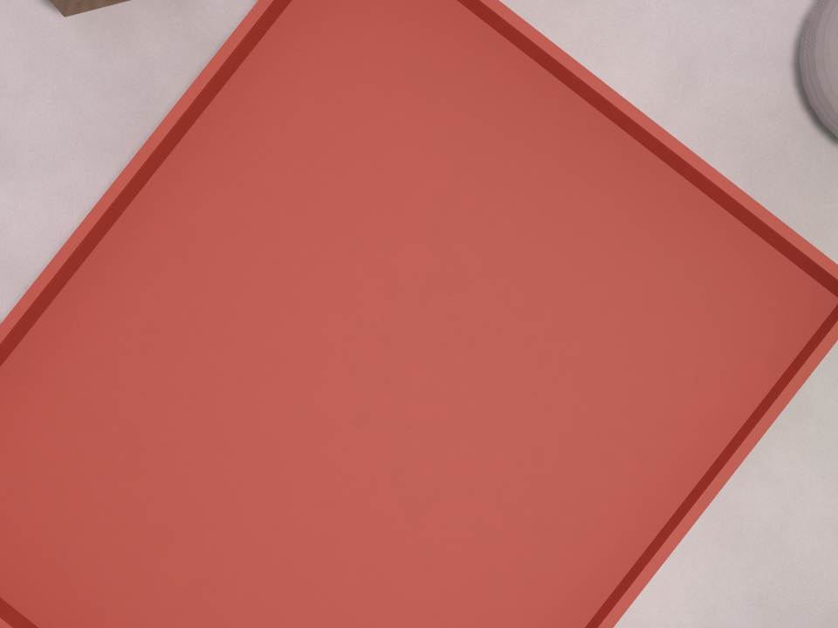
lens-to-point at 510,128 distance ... 69.1 cm
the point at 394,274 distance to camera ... 68.9 cm
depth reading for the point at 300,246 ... 69.0 cm
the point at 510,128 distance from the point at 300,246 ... 7.0 cm
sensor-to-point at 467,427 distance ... 68.7 cm
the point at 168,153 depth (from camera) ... 68.7 cm
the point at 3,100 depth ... 69.5 cm
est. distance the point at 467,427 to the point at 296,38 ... 12.3 cm
